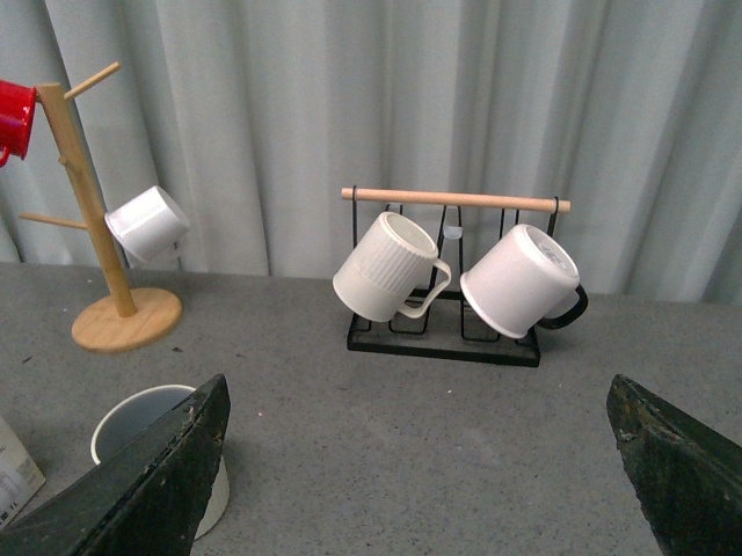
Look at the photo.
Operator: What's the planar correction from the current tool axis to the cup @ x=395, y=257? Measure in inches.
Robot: 0.6in to the right; 5.5in down
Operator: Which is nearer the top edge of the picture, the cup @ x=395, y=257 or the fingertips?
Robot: the cup @ x=395, y=257
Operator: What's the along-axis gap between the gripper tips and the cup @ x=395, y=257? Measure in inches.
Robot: 13.3in
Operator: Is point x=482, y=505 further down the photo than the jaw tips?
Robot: yes
